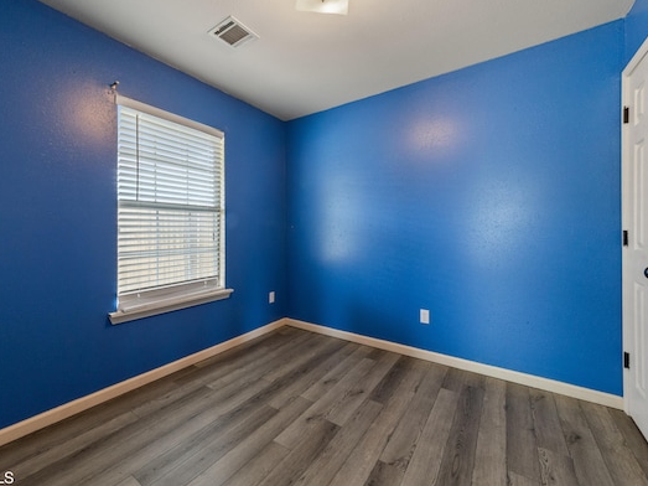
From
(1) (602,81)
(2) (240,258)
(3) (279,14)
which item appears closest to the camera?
(3) (279,14)

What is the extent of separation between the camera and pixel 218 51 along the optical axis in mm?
2003

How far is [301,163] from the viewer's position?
330 cm

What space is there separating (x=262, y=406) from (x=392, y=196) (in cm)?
208

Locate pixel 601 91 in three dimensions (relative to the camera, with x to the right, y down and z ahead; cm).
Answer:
(179, -100, 198)

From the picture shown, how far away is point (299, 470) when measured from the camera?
1360mm

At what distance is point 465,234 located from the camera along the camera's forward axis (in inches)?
96.0

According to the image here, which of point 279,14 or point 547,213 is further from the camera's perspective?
point 547,213

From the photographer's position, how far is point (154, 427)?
1.59 metres

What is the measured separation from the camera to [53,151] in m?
1.52

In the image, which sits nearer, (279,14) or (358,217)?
(279,14)

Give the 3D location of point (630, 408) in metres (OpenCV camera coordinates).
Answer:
(1.83, 1.00, 1.90)

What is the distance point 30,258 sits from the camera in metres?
1.45

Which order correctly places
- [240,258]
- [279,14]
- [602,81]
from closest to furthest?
[279,14] → [602,81] → [240,258]

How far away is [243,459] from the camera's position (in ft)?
4.61

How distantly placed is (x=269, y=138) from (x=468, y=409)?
3.06 m

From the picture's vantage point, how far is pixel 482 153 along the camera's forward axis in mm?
2348

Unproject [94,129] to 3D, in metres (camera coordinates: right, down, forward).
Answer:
(-1.54, -0.76, 1.70)

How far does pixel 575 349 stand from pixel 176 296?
2.96m

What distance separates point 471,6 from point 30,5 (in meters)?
2.59

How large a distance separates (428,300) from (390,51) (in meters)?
2.07

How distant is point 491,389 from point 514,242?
3.62ft

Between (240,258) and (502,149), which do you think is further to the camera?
(240,258)
